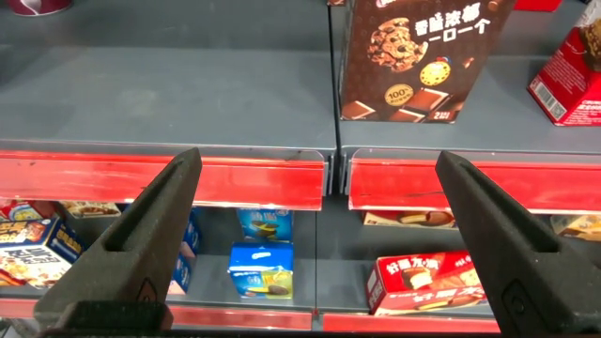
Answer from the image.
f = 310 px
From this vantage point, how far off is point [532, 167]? I'd say 21.3 centimetres.
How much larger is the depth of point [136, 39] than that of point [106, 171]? by 9.8 centimetres
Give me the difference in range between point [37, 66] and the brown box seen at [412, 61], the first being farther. Roughly 9.4 centimetres.
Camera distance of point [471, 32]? Somewhere near 18.1 centimetres.
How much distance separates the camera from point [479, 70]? About 19.9 centimetres.
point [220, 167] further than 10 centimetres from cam yep
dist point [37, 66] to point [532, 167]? Somewhere around 43.0 centimetres.
